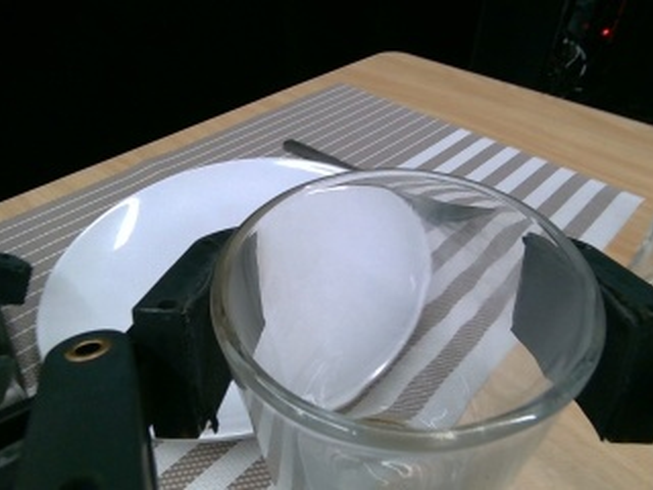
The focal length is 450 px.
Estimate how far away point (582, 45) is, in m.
1.558
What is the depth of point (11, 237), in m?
0.281
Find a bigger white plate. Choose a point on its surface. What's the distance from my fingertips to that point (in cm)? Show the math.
Where the fingertips would meet: pixel (384, 271), depth ≈ 11.2 cm
Bigger white plate: pixel (121, 254), depth ≈ 25.9 cm
Forward = object depth - fingertip depth = 25.9 - 11.2 = 14.7 cm
Right of the fingertips ≈ -14.3 cm
Down from the fingertips ≈ -0.1 cm
Straight-line distance = √(forward² + right² + down²) = √(14.7² + (-14.3)² + (-0.1)²) = 20.5 cm
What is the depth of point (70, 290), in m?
0.227
